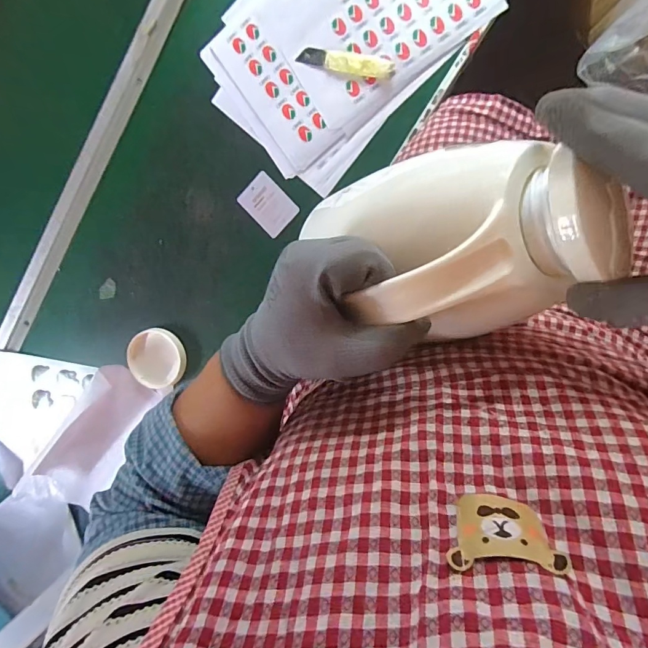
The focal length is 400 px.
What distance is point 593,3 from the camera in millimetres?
491

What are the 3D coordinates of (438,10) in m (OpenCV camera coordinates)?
(0.126, -0.343, 0.451)

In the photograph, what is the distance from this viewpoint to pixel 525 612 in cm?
14.1

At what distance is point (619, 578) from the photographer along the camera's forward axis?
0.498 ft

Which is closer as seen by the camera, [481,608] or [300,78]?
[481,608]

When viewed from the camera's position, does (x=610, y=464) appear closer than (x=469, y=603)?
No

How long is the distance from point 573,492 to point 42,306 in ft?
2.127

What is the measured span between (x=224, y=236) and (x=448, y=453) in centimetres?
41.5

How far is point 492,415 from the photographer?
21.9cm

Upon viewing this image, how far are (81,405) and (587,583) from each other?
572 mm

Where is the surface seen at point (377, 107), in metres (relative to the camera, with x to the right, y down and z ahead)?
(0.063, -0.249, 0.474)

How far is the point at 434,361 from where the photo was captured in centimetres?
27.8

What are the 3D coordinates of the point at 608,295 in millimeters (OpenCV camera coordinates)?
(140, -14, 193)

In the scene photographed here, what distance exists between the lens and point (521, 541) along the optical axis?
0.529ft

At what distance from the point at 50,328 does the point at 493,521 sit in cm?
61.3

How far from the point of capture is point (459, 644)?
0.137 meters

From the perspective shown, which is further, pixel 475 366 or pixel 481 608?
pixel 475 366

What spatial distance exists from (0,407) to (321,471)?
59.6 cm

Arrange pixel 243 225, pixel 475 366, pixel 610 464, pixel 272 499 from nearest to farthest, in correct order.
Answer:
1. pixel 610 464
2. pixel 272 499
3. pixel 475 366
4. pixel 243 225

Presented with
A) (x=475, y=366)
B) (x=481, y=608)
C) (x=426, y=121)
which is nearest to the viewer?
(x=481, y=608)

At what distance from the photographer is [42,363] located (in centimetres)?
58.2

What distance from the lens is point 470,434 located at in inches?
8.43

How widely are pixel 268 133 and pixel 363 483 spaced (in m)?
0.440
